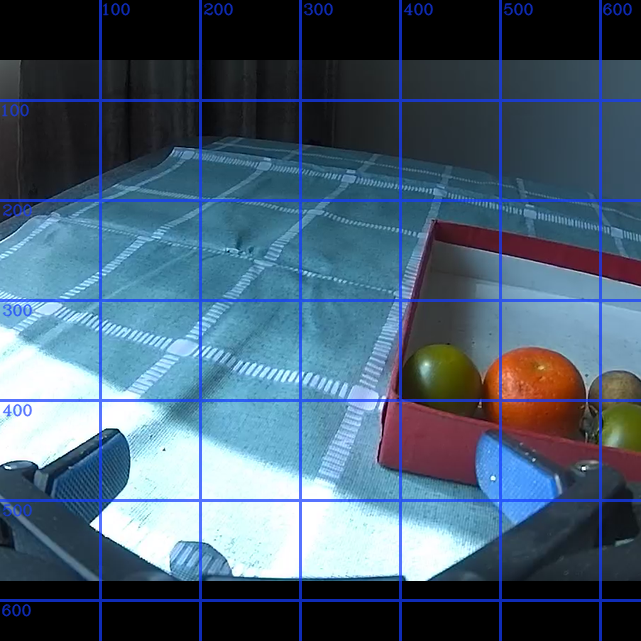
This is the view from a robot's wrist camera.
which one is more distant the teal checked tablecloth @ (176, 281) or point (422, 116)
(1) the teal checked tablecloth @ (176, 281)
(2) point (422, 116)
(2)
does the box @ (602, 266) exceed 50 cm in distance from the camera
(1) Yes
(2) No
(2)
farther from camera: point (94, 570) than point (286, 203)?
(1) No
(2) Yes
(1)
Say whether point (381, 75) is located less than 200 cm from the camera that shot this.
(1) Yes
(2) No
(1)
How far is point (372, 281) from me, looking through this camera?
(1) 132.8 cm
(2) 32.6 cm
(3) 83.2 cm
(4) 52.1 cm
(2)
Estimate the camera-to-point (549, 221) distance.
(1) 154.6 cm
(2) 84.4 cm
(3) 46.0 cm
(3)
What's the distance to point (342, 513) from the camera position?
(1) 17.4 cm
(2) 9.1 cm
(1)
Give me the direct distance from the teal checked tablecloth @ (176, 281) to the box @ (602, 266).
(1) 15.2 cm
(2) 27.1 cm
(2)
